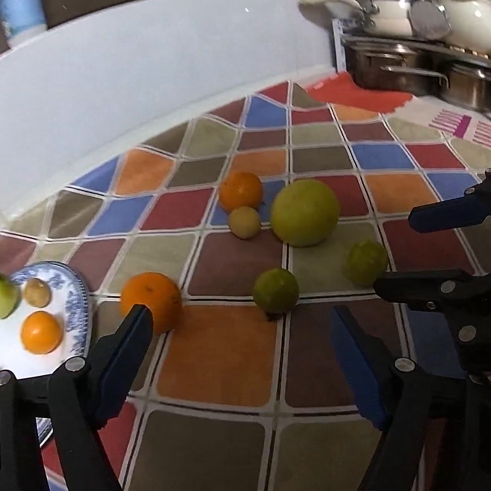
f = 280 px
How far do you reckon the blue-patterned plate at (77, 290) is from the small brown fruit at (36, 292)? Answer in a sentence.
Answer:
The blue-patterned plate and the small brown fruit at (36, 292) sit about 4.8 cm from each other.
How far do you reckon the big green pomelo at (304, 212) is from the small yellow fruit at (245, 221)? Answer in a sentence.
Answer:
The big green pomelo and the small yellow fruit at (245, 221) sit about 5.3 cm from each other.
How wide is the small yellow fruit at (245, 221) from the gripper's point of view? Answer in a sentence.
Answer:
The small yellow fruit at (245, 221) is approximately 2.6 cm in width.
